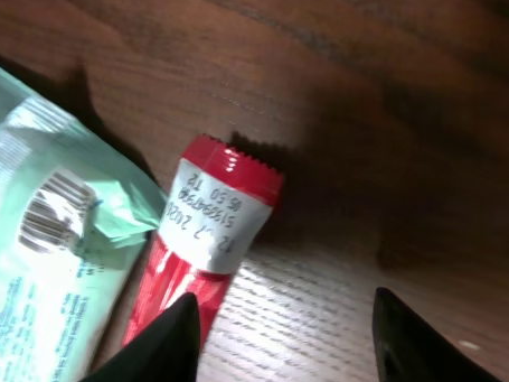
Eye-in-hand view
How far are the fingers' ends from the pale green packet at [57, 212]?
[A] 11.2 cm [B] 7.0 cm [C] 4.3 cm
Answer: B
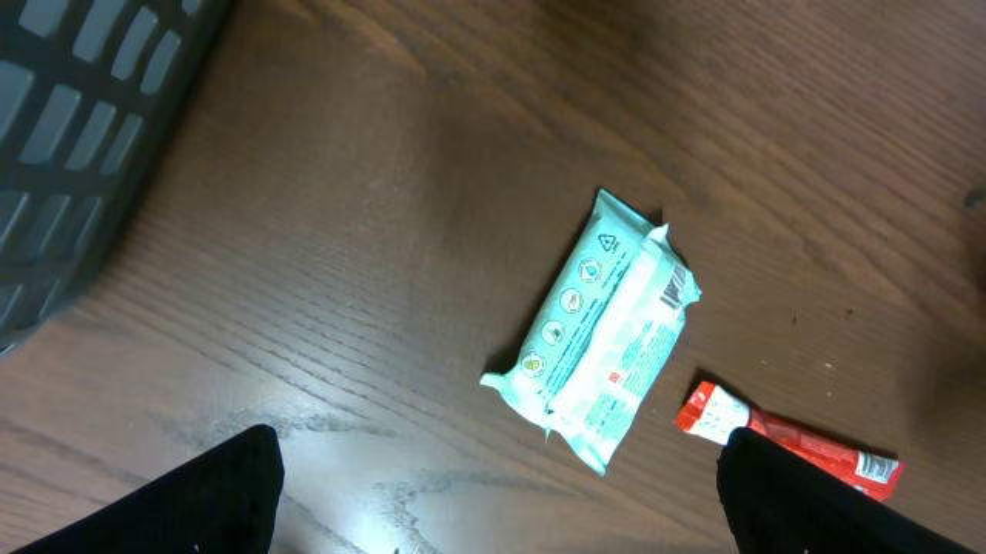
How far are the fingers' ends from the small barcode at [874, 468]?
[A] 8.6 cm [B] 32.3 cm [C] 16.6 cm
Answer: B
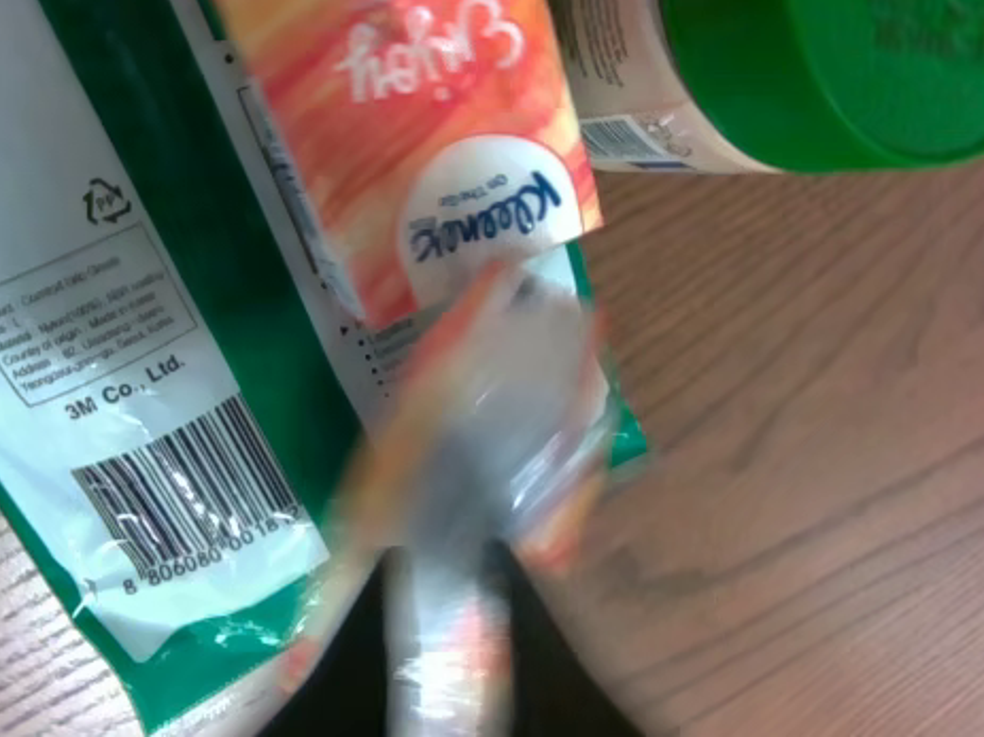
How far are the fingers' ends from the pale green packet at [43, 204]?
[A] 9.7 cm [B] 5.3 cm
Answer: A
